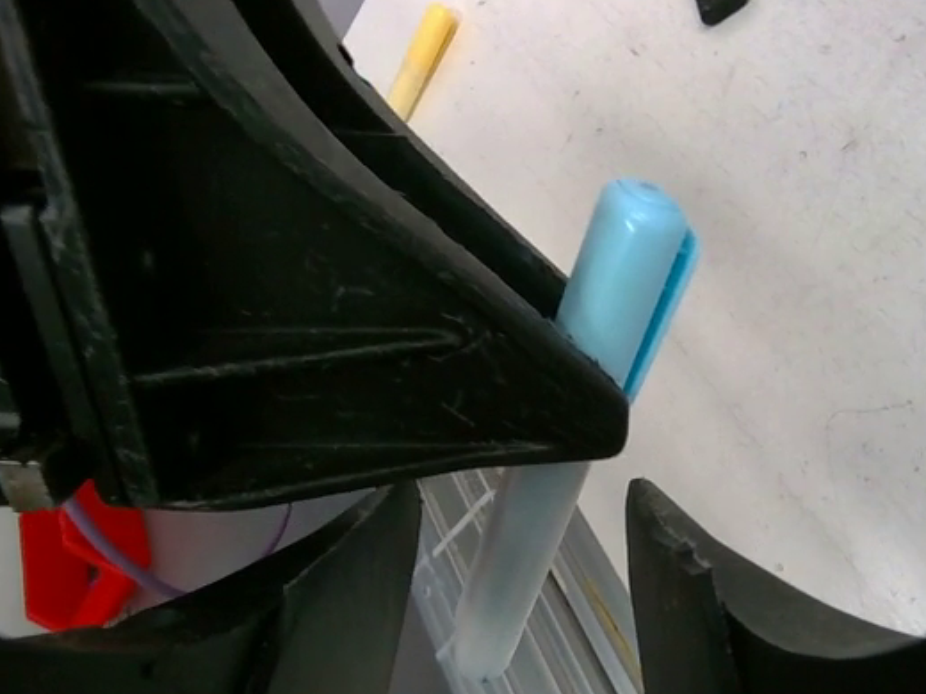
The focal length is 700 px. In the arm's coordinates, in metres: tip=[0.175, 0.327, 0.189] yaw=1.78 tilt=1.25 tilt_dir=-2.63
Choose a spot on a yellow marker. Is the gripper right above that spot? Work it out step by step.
Yellow marker: at (437, 25)
Where the gripper would land: (521, 495)
Gap right in the image ≈ -0.221 m
Gap up in the image ≈ 0.358 m
Image right, in the arm's axes = (cos(yaw), sin(yaw)) = (cos(1.78), sin(1.78)) = (-0.208, 0.978)
Image up, in the arm's axes = (-sin(yaw), cos(yaw)) = (-0.978, -0.208)
Move = gap right · image right + gap up · image up = -0.221 · (-0.208, 0.978) + 0.358 · (-0.978, -0.208) = (-0.304, -0.291) m
Target = tip + move = (0.175, 0.327) + (-0.304, -0.291) = (-0.129, 0.036) m
Distance to move = √((-0.304)² + (-0.291)²) = 0.421 m
Lined up (within 0.02 m)? 0.421 ≥ 0.02, so no
